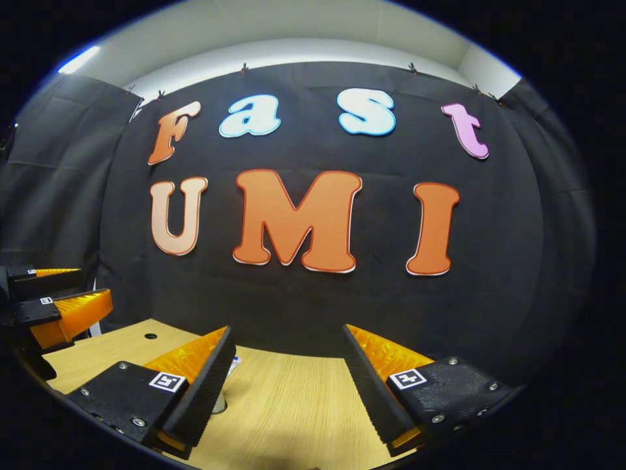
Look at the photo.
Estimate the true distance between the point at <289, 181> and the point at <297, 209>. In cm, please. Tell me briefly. The 3D distance between the point at <289, 181> and the point at <297, 209> comes to 10 cm.
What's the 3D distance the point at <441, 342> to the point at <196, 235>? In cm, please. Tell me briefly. The point at <196, 235> lies at a distance from the point at <441, 342> of about 94 cm.
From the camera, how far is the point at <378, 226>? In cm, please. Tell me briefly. The camera is separated from the point at <378, 226> by 56 cm.
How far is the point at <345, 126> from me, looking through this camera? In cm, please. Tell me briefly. In camera coordinates, the point at <345, 126> has a depth of 59 cm.
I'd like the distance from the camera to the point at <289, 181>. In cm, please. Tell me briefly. In camera coordinates, the point at <289, 181> has a depth of 58 cm.
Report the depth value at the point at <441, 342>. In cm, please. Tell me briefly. Seen from the camera, the point at <441, 342> lies at a depth of 54 cm.
